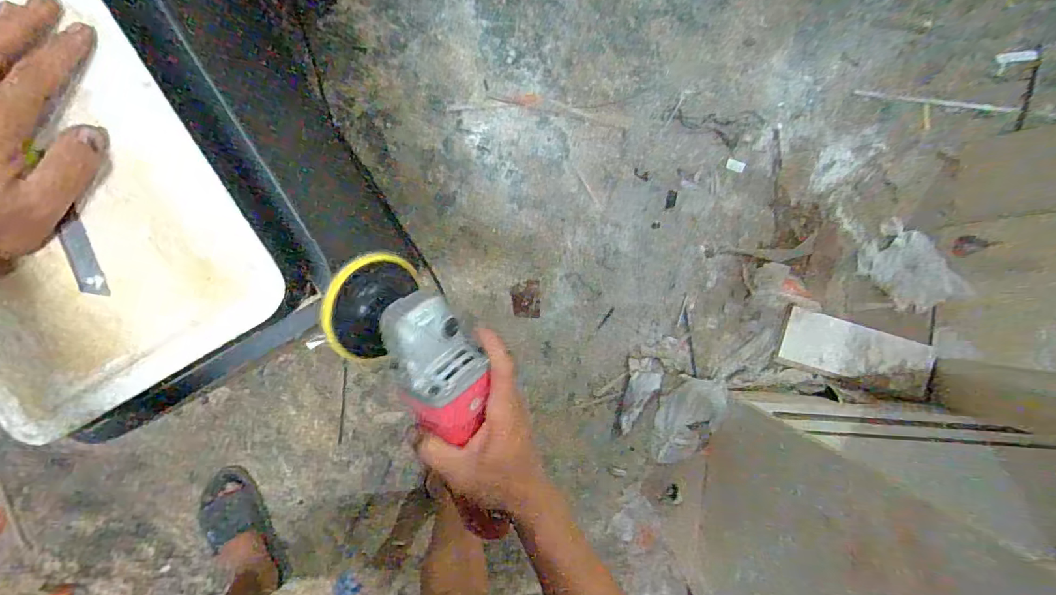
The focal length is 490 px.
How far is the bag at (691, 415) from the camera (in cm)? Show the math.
Endpoints: (688, 378), (688, 457)
Actual size ≈ 17.5 cm
Size in the image = 457 - 378 = 79 px
Distance = focal length * actual size / size in the image = 490 * 17.5 / 79 = 108.5 cm
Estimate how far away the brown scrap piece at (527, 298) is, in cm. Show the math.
Endpoints: (529, 279), (529, 318)
Actual size ≈ 8.5 cm
Size in the image = 318 - 279 = 39 px
Distance = focal length * actual size / size in the image = 490 * 8.5 / 39 = 106.8 cm
